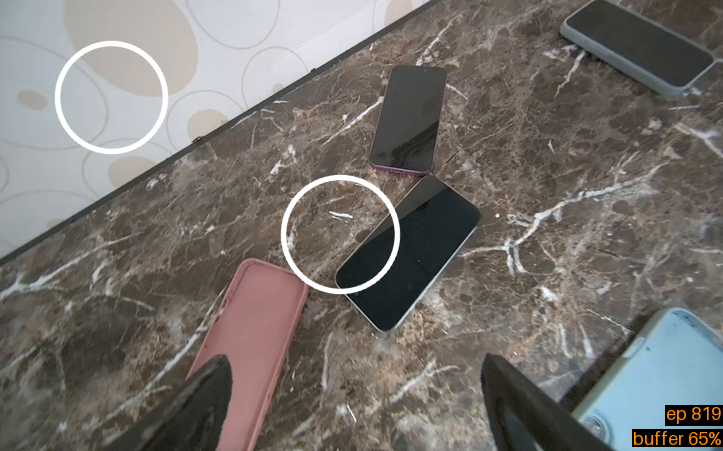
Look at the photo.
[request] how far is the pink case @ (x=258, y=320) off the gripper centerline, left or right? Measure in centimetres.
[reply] 9.1 cm to the left
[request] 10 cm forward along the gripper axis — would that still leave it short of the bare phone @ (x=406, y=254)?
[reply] yes
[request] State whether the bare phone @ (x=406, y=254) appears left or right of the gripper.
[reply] right
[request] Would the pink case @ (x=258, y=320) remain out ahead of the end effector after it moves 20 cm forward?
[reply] no
